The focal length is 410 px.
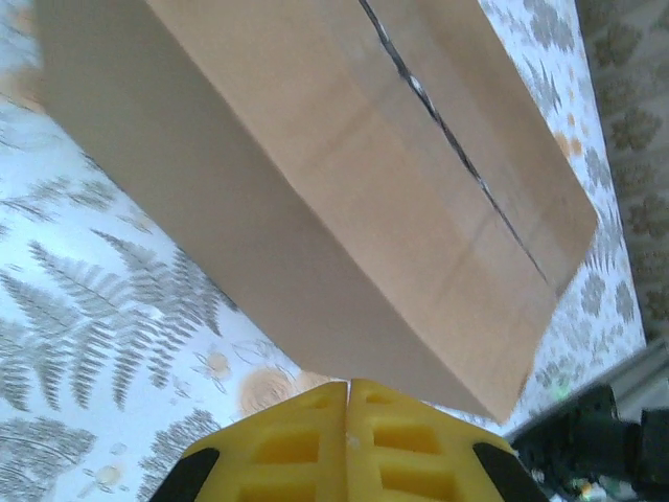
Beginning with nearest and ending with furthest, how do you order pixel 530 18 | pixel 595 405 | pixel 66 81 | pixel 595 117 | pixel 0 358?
pixel 66 81 < pixel 0 358 < pixel 595 405 < pixel 530 18 < pixel 595 117

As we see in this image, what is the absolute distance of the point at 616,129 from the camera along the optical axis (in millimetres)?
665

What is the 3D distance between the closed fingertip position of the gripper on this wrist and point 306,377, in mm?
210

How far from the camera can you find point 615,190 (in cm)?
67.6

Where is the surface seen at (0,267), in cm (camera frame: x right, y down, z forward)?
(-17.5, 0.8, 20.8)

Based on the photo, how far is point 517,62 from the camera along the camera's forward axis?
517 mm

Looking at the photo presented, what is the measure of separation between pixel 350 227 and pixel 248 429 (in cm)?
7.4

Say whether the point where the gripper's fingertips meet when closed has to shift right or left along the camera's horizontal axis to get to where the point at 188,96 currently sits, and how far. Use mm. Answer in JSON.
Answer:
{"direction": "left", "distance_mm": 47}

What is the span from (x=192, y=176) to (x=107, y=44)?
52 millimetres

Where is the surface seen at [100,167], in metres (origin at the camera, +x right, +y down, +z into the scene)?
(-0.140, -0.049, 0.238)

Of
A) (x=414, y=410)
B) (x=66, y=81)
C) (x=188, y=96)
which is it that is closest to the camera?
(x=414, y=410)

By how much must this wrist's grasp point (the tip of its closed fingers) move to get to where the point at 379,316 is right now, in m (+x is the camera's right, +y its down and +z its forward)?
(0.013, -0.011, 0.053)

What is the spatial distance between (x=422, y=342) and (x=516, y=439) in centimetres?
35.9

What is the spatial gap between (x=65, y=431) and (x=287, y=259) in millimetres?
163

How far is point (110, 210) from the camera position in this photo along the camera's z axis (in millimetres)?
240

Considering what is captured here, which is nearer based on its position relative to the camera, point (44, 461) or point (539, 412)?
point (44, 461)

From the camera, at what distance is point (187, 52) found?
10.9cm

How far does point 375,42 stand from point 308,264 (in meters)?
0.084

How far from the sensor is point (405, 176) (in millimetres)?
144

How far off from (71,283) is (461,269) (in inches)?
8.17

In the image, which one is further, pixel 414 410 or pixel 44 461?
pixel 44 461

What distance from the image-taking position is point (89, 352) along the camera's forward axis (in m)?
0.225

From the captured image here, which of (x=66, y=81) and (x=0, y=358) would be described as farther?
(x=0, y=358)

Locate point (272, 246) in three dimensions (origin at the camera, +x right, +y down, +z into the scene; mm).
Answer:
(-26, -2, 162)

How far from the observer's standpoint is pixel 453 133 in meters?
0.161

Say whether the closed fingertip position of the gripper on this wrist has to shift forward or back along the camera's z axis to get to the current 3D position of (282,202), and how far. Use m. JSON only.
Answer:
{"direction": "forward", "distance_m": 0.038}

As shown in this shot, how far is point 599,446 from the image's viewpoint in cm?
40.7
